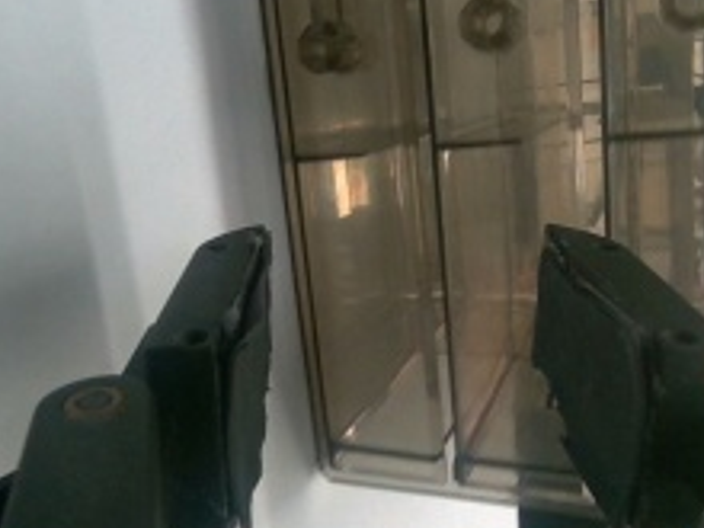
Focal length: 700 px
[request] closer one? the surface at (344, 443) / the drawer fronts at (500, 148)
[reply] The drawer fronts at (500, 148)
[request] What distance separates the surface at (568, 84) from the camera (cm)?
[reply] About 14 centimetres
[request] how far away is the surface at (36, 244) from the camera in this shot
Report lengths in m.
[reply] About 0.11 metres
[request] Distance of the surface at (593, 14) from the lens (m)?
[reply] About 0.13 metres
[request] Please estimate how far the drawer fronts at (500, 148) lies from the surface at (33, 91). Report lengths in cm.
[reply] About 9 centimetres
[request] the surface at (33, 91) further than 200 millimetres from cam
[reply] No
